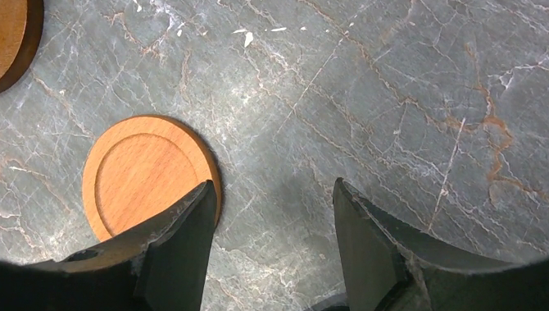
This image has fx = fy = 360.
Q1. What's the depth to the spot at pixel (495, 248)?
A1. 16 centimeters

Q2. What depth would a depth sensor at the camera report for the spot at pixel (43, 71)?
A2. 23 centimeters

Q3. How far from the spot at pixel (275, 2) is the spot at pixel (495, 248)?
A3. 16 centimeters

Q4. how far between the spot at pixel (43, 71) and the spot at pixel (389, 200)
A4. 23 centimeters

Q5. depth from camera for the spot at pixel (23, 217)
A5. 24 centimeters

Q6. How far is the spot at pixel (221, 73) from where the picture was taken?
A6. 20 centimeters

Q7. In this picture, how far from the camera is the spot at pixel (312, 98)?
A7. 18 centimeters

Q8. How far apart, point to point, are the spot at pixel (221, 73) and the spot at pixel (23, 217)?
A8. 17 centimeters

